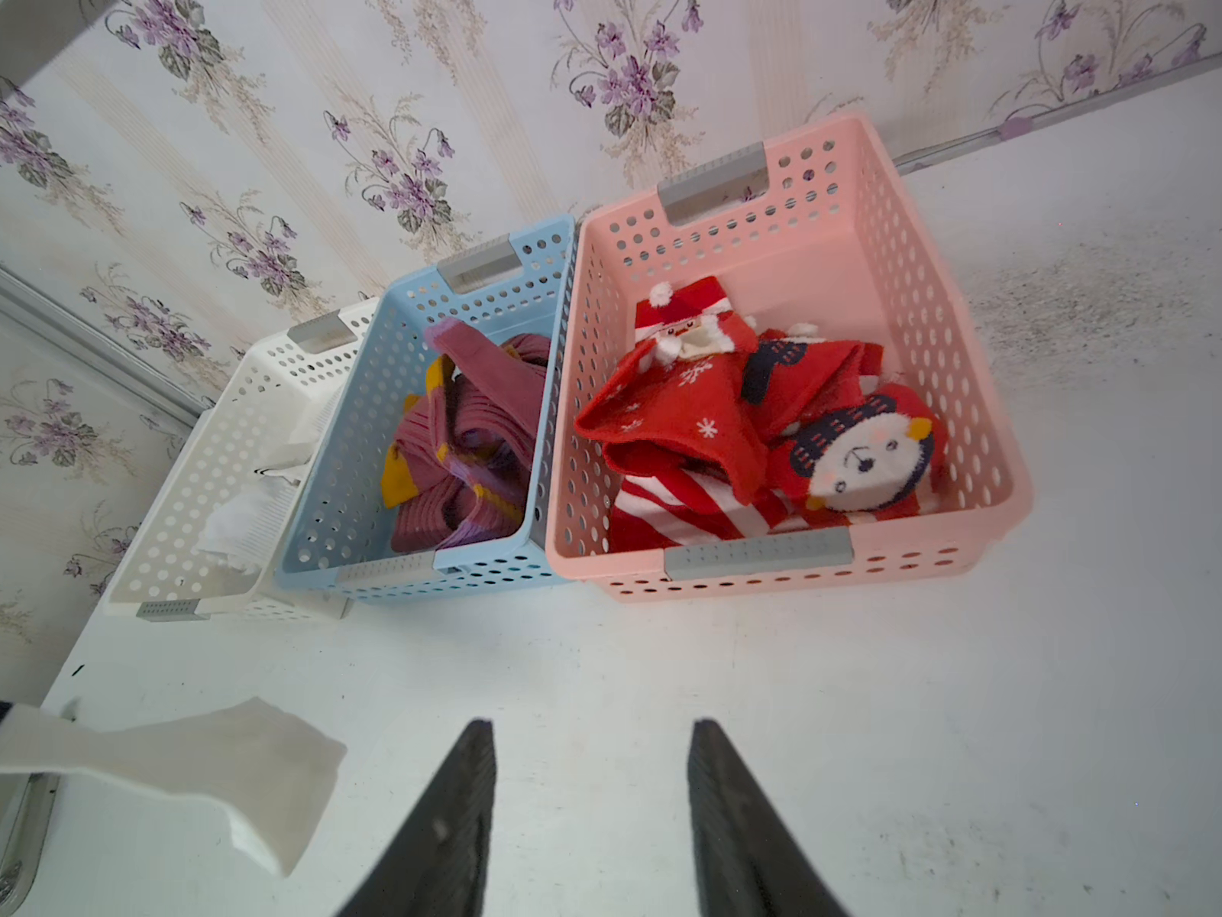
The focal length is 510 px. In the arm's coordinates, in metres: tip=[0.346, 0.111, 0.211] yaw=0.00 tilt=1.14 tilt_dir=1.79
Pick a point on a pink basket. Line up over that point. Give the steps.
Pink basket: at (824, 253)
Where the gripper would land: (764, 815)
Gap right in the picture ≈ 0.113 m
Gap up in the picture ≈ 0.344 m
Picture right, in the arm's axes = (cos(yaw), sin(yaw)) = (cos(0.00), sin(0.00)) = (1.000, 0.000)
Picture up, in the arm's axes = (-sin(yaw), cos(yaw)) = (0.000, 1.000)
Move = gap right × picture right + gap up × picture up = 0.113 × (1.000, 0.000) + 0.344 × (0.000, 1.000) = (0.113, 0.344) m
New position = tip + move = (0.346, 0.111) + (0.113, 0.344) = (0.459, 0.455) m
Length of the move = √(0.113² + 0.344²) = 0.362 m
Already lined up (within 0.02 m)? 0.362 ≥ 0.02, so no
